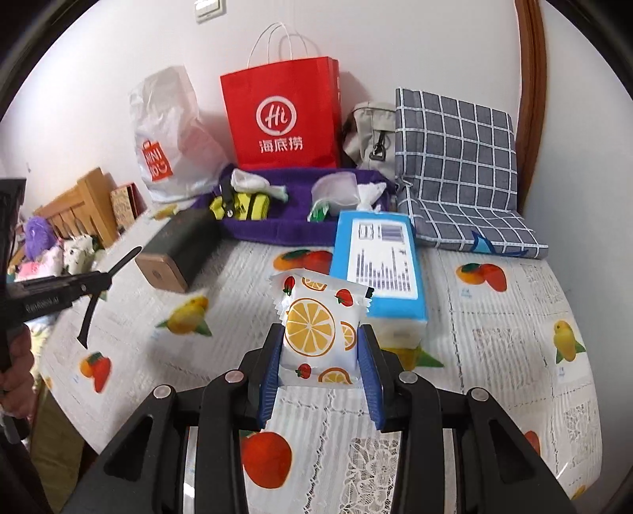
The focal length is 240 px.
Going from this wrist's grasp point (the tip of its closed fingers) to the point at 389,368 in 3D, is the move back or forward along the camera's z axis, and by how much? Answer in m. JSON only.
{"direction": "back", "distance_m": 0.048}

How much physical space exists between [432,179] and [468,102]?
0.622 ft

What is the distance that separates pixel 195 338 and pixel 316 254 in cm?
19.3

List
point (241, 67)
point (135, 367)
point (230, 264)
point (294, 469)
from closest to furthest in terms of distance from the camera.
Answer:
point (294, 469) < point (135, 367) < point (230, 264) < point (241, 67)

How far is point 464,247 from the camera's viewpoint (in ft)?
1.017

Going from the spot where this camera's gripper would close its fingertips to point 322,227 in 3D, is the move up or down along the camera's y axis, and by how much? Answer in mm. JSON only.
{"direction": "up", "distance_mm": 93}

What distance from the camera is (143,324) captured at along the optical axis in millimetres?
258

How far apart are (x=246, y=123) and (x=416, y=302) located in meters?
0.475

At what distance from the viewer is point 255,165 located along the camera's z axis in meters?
0.500

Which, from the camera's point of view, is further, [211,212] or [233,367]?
[211,212]

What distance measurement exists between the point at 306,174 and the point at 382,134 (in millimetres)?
176

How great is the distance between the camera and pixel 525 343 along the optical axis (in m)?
0.202

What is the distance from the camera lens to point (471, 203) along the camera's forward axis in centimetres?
39.0

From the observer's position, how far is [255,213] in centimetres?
37.7

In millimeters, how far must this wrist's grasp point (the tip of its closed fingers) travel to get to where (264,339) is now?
135

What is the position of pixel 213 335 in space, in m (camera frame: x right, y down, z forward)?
(-0.123, 0.075, 0.249)

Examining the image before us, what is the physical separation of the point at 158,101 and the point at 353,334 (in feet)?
1.807

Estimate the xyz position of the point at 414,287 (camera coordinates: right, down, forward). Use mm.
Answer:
(83, 17, 207)

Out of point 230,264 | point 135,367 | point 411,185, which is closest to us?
point 135,367

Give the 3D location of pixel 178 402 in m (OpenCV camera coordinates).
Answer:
(-0.048, 0.045, 0.062)

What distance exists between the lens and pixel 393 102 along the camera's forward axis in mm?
458

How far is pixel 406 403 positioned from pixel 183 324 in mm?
277

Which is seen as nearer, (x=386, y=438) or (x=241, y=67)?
(x=386, y=438)

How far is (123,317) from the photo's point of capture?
267mm

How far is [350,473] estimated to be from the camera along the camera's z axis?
0.469 ft

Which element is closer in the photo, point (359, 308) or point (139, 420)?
point (139, 420)

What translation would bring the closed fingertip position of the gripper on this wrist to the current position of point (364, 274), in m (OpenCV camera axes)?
(0.038, -0.032, 0.092)
